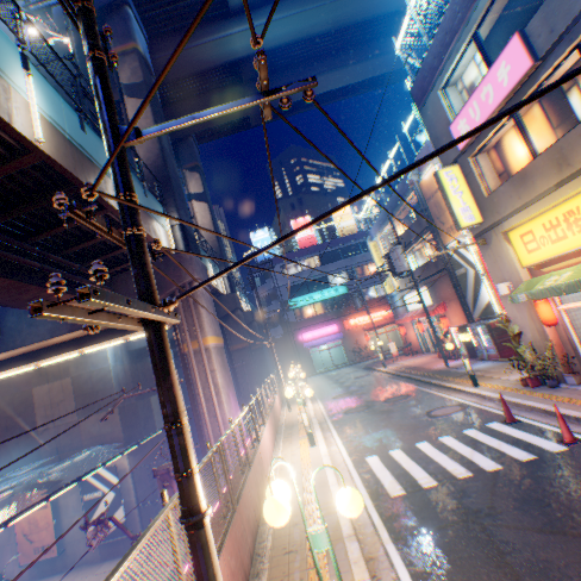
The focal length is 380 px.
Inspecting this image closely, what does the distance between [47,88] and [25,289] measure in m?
6.66

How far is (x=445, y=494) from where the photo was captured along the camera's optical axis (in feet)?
28.1

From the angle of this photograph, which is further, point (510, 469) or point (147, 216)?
point (147, 216)

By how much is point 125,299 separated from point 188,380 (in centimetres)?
1649

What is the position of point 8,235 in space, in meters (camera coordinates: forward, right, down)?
(11.19, -8.97, -1.76)

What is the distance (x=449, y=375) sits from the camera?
2099 centimetres

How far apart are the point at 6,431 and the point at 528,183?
111 feet

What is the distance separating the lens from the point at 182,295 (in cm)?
313

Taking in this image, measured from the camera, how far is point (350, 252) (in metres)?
51.8

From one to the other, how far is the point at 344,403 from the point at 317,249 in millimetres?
30944

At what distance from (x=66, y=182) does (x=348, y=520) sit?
35.2ft

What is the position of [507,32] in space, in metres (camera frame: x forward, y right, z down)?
(11.71, 6.45, -7.79)

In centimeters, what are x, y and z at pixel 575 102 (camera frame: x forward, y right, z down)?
(1041, 733, -491)

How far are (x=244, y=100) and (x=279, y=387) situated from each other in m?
26.2

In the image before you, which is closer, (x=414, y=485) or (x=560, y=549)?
(x=560, y=549)

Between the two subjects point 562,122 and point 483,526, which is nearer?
point 483,526

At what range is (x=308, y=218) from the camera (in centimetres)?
5367

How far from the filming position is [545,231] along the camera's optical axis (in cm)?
1229

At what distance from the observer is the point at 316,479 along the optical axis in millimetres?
10831

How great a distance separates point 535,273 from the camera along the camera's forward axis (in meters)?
13.7

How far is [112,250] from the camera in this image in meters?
15.1

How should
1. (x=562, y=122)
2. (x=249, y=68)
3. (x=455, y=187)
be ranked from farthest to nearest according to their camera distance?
(x=249, y=68) → (x=455, y=187) → (x=562, y=122)

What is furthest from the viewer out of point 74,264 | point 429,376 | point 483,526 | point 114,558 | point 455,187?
point 114,558
